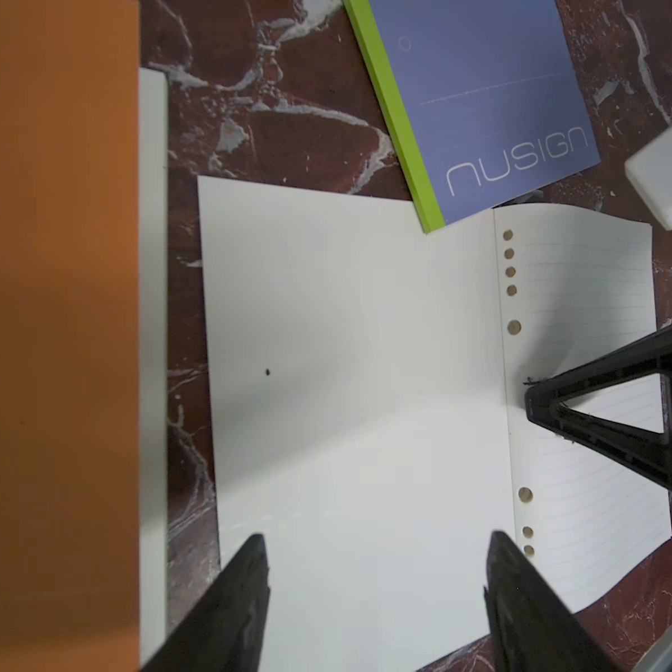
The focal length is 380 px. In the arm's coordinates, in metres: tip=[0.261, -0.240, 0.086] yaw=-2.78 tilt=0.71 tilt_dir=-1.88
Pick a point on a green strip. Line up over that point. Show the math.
Green strip: at (372, 43)
Spot straight below the gripper: (295, 473)
Gap right in the image: about 0.032 m
Gap up in the image: about 0.184 m
Image right, in the arm's axes = (cos(yaw), sin(yaw)) = (cos(-2.78), sin(-2.78)) = (-0.935, -0.354)
Image up, in the arm's axes = (-sin(yaw), cos(yaw)) = (0.354, -0.935)
Move = gap right * image right + gap up * image up = 0.032 * (-0.935, -0.354) + 0.184 * (0.354, -0.935) = (0.035, -0.183) m
New position = tip + move = (0.261, -0.240) + (0.035, -0.183) = (0.296, -0.423) m
Distance to move = sqrt(0.035^2 + (-0.183)^2) = 0.186 m
Lined up before the move (within 0.02 m)? 0.186 >= 0.02, so no
